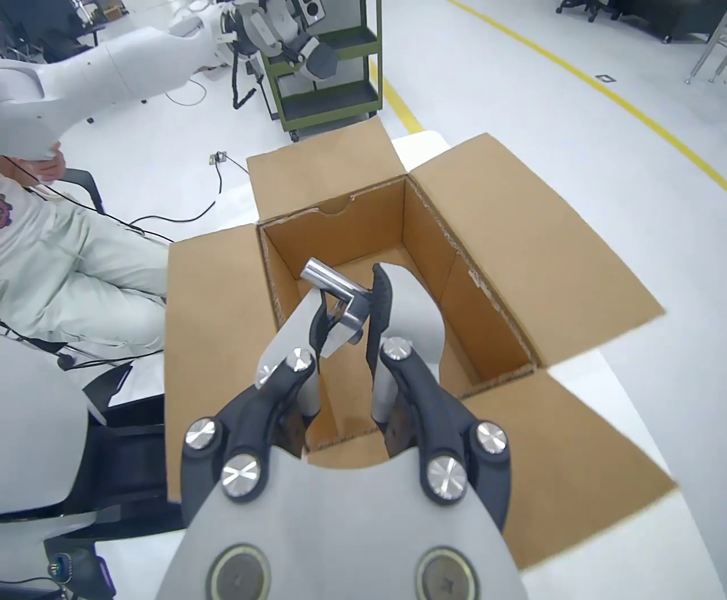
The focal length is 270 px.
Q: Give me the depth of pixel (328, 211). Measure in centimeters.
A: Roughly 41.1 cm.
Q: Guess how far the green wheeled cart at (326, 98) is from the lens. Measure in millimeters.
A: Somewhere near 1623 mm.
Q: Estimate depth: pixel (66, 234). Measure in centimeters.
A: It's roughly 61.8 cm from the lens.
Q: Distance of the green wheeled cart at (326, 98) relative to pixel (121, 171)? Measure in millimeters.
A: The distance is about 1434 mm.
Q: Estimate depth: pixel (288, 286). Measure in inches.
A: 16.9 in from the camera.
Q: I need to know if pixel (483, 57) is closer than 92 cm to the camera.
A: no
